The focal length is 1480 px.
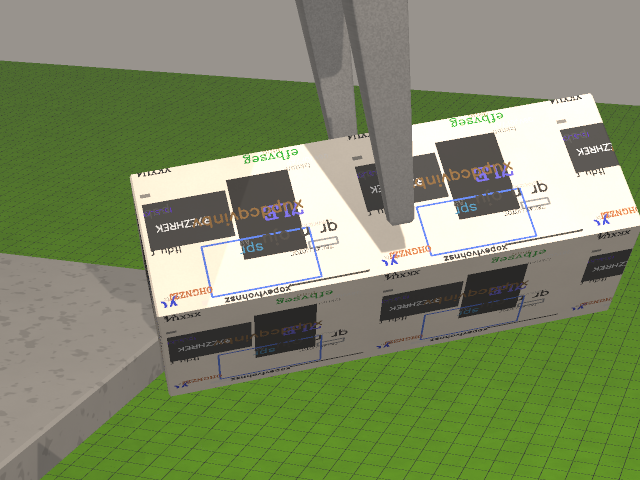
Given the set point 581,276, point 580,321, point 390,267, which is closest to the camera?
point 390,267

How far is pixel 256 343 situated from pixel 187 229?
2.32 inches

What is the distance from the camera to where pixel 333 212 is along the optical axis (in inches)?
24.20

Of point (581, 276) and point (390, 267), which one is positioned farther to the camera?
point (581, 276)

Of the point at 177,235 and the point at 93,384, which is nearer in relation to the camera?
the point at 177,235

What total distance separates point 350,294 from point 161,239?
0.081 metres

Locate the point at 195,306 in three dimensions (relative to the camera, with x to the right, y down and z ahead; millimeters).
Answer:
(-50, 27, 591)

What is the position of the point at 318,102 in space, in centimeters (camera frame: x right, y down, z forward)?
(-0.5, -48.1, 516.5)

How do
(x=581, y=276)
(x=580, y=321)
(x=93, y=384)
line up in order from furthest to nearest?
1. (x=580, y=321)
2. (x=93, y=384)
3. (x=581, y=276)

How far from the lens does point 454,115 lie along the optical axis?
4970 millimetres

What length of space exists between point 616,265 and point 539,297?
0.036 m

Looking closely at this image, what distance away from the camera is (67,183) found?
418.4cm

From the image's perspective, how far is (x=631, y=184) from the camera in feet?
13.642

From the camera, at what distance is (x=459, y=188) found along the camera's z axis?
2.041 ft

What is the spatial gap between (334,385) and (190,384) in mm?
2192

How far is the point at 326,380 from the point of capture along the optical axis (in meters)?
2.851

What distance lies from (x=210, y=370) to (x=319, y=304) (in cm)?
6.3

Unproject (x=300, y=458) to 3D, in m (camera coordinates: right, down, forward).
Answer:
(-0.033, 0.375, 2.533)

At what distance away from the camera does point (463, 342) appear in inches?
119.47

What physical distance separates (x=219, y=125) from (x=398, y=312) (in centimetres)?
424.5

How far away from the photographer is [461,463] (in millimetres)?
2513

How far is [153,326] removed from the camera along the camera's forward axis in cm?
99.5
